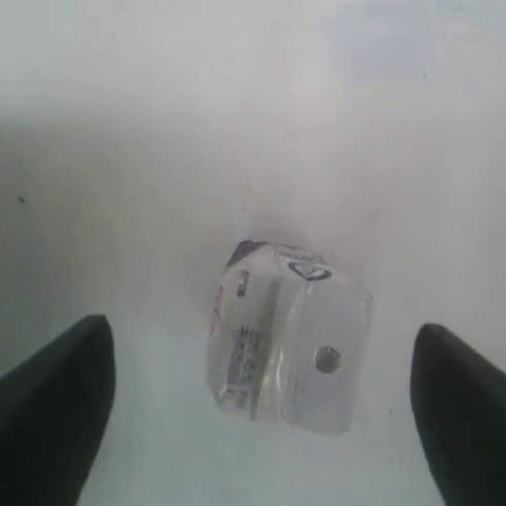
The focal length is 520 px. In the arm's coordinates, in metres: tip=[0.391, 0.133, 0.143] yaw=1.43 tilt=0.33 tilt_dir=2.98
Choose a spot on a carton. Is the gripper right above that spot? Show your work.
Carton: at (289, 337)
Going straight down, the gripper lands at: (262, 337)
Error right in the picture ~ 0.007 m
Error up in the picture ~ 0.000 m
Picture right, in the arm's axes = (cos(yaw), sin(yaw)) = (cos(1.43), sin(1.43)) = (0.140, 0.990)
Picture up, in the arm's axes = (-sin(yaw), cos(yaw)) = (-0.990, 0.140)
Move = error right * picture right + error up * picture up = 0.007 * (0.140, 0.990) + 0.000 * (-0.990, 0.140) = (0.001, 0.007) m
Target = tip + move = (0.391, 0.133) + (0.001, 0.007) = (0.392, 0.140) m
Length of the move = sqrt(0.001**2 + 0.007**2) = 0.007 m
Lined up (within 0.02 m)? 0.007 < 0.02, so yes
